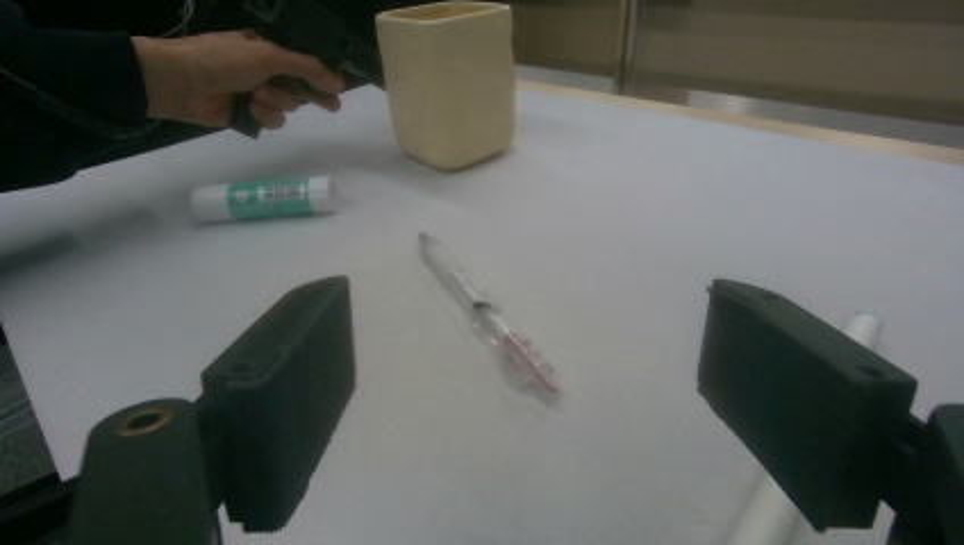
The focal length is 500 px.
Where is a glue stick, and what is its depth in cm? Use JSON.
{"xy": [296, 196], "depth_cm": 33.9}
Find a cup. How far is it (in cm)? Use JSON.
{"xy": [446, 39], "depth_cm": 33.8}
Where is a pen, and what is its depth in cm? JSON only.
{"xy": [524, 357], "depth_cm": 22.1}
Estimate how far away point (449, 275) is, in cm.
27.9
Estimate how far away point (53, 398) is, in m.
0.22
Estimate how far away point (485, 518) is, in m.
0.16
